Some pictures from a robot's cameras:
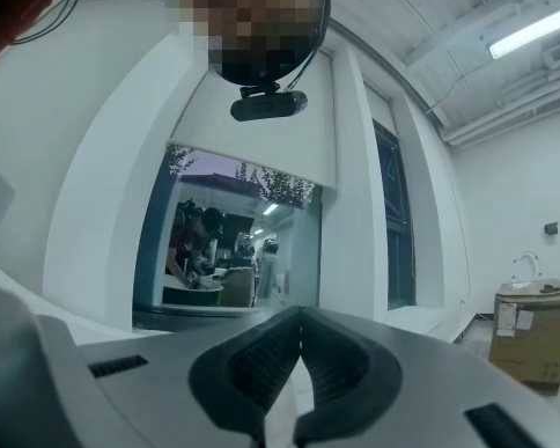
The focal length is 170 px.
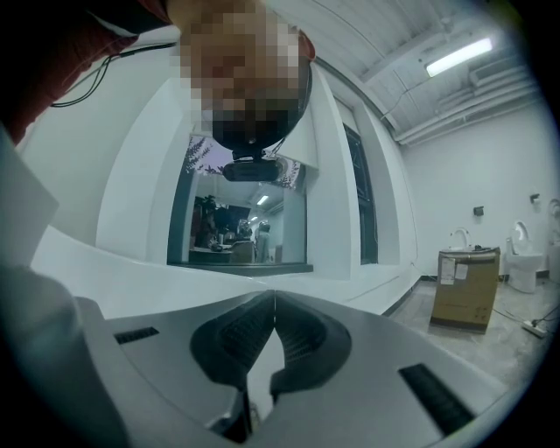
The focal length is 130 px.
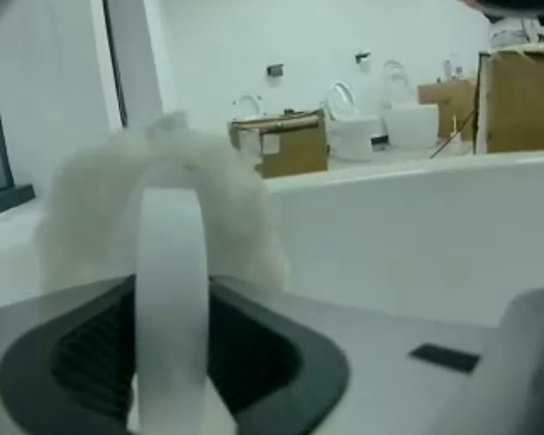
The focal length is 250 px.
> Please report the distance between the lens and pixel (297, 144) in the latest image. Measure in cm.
about 126.5 cm
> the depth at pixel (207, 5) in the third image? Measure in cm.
about 214.3 cm
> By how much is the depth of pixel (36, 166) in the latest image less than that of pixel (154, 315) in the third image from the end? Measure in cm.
9.6 cm
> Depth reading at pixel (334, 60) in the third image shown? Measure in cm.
about 270.6 cm
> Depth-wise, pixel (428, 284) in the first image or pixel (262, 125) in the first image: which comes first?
pixel (262, 125) in the first image
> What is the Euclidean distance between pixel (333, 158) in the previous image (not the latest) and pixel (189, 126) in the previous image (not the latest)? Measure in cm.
about 78.5 cm
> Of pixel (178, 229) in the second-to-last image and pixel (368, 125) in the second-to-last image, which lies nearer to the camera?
pixel (178, 229) in the second-to-last image
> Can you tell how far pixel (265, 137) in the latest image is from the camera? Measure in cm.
about 122.2 cm
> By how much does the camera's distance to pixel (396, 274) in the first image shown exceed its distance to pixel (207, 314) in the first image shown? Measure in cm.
about 45.6 cm
